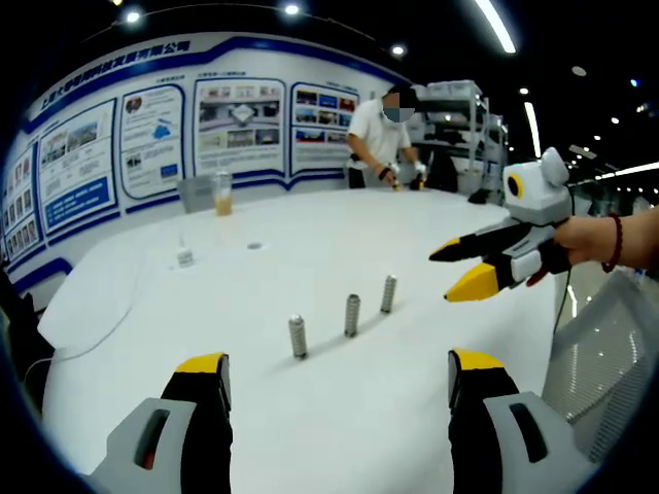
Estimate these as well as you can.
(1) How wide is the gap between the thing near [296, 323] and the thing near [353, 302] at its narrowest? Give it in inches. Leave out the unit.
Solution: 2.1
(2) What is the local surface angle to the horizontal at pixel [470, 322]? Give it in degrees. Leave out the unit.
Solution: 0
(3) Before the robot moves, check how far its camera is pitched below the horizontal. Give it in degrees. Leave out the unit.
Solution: 23
